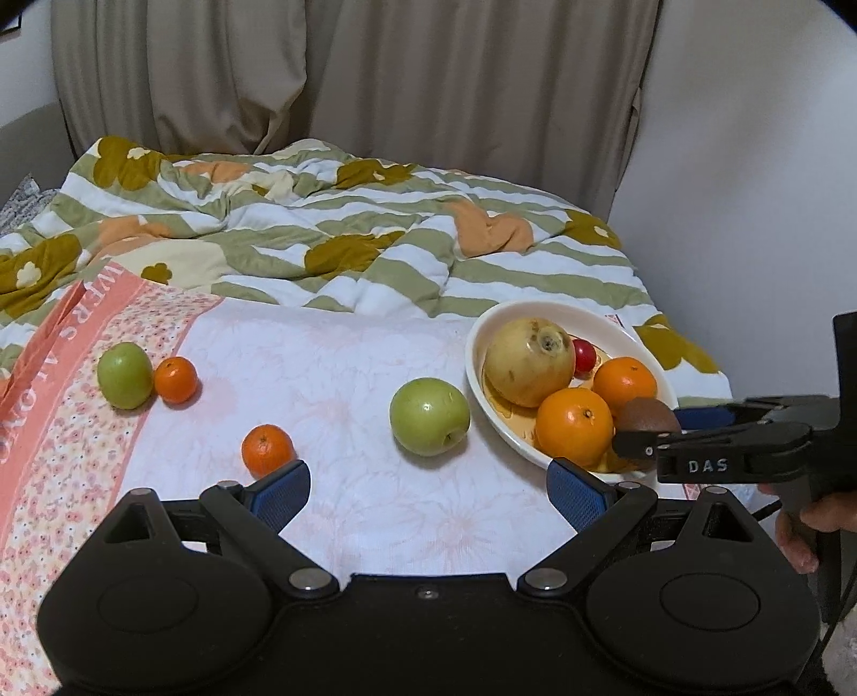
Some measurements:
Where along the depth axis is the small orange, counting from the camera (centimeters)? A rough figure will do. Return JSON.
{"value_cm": 24}
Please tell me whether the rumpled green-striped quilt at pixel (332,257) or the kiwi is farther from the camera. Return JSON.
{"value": "rumpled green-striped quilt"}
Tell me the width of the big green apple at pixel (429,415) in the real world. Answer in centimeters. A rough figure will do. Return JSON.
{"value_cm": 5}
